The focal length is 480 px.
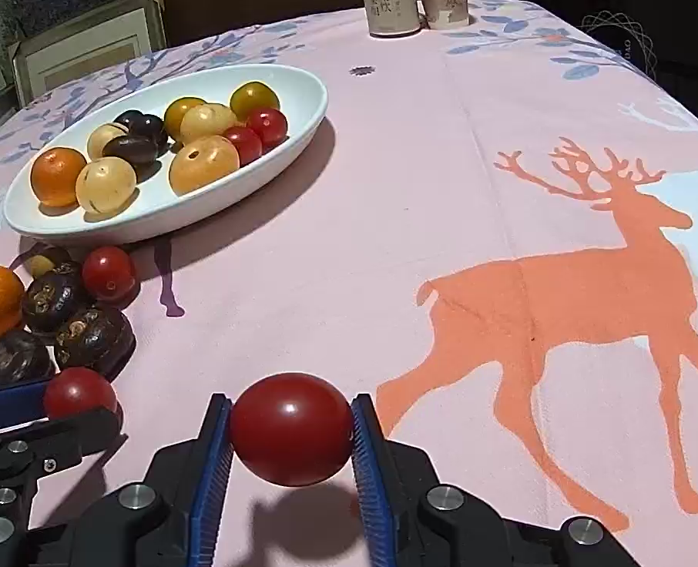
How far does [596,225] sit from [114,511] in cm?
24.1

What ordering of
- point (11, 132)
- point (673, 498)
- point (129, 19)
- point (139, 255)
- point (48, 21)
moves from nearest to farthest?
point (673, 498) → point (139, 255) → point (11, 132) → point (129, 19) → point (48, 21)

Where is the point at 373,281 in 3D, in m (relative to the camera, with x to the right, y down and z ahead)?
(0.011, -0.001, 0.219)

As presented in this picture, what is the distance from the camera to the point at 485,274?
21.1 cm

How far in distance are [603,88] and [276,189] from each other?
0.283m

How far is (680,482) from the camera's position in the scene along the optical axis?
124 millimetres

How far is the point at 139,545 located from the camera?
63 mm

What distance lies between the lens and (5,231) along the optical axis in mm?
325

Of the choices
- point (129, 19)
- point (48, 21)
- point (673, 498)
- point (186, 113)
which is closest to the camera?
point (673, 498)

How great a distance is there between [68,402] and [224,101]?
0.319 m

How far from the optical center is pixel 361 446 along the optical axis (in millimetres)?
100

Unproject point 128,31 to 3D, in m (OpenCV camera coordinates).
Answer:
(-0.676, -0.810, 1.231)

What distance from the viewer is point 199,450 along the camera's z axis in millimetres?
90

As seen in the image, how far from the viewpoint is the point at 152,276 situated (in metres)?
0.247

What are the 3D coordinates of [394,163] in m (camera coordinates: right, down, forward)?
(0.030, -0.075, 0.293)

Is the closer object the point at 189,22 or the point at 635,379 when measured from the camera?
the point at 635,379

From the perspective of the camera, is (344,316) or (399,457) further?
(344,316)

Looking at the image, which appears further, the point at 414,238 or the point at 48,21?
the point at 48,21

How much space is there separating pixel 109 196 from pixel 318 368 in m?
0.191

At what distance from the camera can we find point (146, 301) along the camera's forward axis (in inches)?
9.14

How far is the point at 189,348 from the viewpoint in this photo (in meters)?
0.204

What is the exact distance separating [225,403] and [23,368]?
5.63 inches

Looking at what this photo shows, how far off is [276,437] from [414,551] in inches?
1.74
